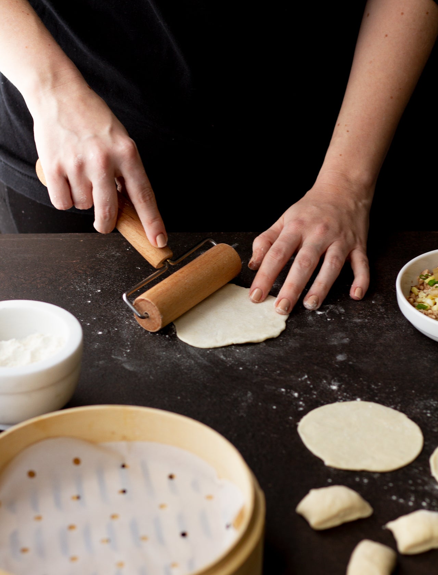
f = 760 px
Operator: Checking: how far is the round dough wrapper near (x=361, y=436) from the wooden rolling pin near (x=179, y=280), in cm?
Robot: 20.0
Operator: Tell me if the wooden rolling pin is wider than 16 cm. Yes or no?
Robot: no
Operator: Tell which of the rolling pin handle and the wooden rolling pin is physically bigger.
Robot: wooden rolling pin
